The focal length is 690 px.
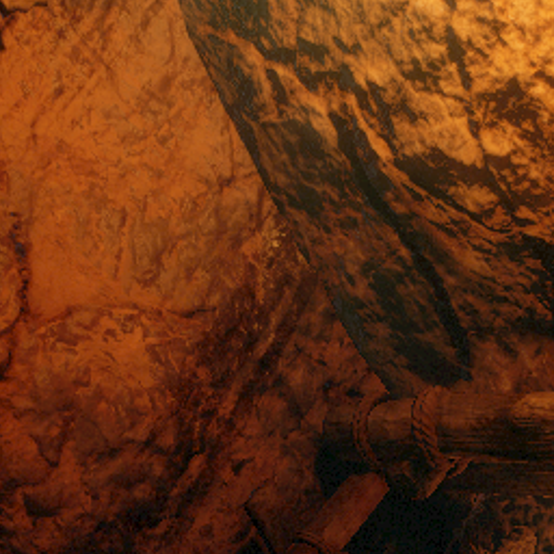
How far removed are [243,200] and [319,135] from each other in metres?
0.73

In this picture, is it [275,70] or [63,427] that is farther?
[275,70]

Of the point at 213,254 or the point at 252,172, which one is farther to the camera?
the point at 252,172

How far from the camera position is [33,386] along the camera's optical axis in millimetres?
3495

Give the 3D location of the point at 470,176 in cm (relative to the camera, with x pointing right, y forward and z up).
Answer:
(103, 388, 50)

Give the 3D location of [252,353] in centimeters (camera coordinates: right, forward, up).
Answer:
(-17, 467, -55)

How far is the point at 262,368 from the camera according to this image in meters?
4.70

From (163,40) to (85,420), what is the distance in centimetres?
252

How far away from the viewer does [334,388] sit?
202 inches

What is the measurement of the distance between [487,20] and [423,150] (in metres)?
0.73

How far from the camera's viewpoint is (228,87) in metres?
4.86

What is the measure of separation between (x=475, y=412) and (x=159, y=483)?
1861 millimetres

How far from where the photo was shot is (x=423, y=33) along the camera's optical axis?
3771 mm

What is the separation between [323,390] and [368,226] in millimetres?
1261

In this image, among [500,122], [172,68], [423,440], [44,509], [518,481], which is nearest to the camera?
[44,509]

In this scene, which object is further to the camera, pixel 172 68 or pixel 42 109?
pixel 172 68

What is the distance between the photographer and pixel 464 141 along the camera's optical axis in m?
3.83

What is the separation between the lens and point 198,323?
442cm

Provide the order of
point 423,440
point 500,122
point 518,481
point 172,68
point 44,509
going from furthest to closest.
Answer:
point 172,68
point 518,481
point 423,440
point 500,122
point 44,509

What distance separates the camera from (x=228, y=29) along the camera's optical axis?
4652 mm

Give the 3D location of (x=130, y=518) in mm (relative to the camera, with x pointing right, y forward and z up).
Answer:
(-841, 3780, -1393)

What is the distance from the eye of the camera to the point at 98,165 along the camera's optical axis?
4.33 meters

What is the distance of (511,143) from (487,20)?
1.88 feet
